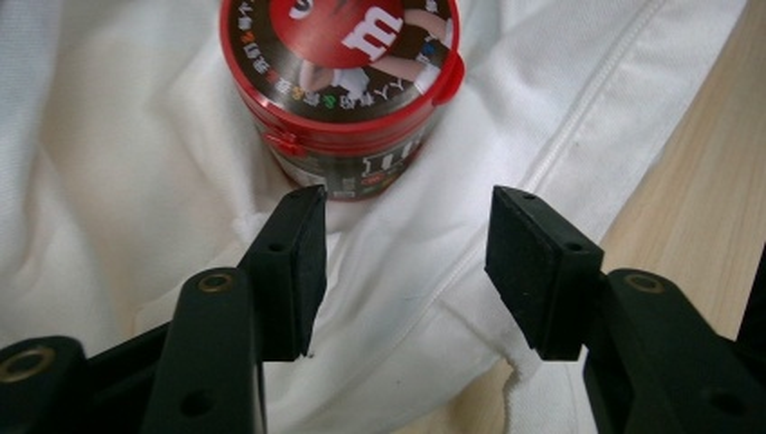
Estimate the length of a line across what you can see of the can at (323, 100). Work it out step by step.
Actual size ≈ 5.4 cm
Edges: (244, 100), (448, 100)
Size in pixels = 448 - 244 = 204 px
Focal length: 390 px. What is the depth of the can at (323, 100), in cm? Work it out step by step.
Distance = focal length × actual size / size in pixels = 390 × 5.4 / 204 = 10.3 cm
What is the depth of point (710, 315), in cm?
17.3
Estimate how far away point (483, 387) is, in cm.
16.0
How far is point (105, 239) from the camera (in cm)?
14.5
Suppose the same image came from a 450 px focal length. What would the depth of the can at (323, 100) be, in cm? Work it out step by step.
Distance = focal length × actual size / size in pixels = 450 × 5.4 / 204 = 11.9 cm
